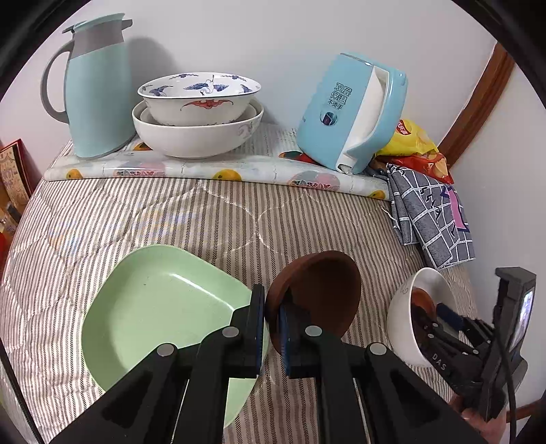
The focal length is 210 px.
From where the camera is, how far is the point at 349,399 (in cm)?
4.2

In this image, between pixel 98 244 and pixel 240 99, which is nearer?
pixel 98 244

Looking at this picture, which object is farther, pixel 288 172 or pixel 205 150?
pixel 288 172

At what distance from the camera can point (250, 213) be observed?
254 mm

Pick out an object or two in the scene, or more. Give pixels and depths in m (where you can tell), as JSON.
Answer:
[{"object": "white plate", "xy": [404, 318], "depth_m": 0.164}, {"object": "blue kettle", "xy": [99, 102]}, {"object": "light green square plate", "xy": [160, 307], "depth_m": 0.158}, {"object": "fruit-print mat", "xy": [212, 171], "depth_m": 0.252}, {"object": "dark brown saucer", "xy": [321, 297], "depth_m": 0.135}, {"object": "striped quilt", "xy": [171, 212], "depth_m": 0.227}]

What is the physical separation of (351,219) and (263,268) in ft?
0.517

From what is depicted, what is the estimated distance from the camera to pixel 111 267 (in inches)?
6.85

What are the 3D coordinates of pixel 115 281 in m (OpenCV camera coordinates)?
(-0.130, 0.037, 0.138)

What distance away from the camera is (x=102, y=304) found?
0.414 feet

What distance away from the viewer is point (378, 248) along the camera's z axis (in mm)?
276

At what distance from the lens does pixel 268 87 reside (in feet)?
1.075

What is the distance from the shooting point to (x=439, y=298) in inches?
8.07

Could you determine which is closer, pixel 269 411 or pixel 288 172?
pixel 269 411

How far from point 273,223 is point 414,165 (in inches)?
13.90

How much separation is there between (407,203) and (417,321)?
185 millimetres

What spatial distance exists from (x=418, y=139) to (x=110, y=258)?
1.854 ft

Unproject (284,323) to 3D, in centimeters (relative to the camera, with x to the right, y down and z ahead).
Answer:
(0.6, 3.7, 8.5)

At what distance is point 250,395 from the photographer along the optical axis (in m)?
0.148
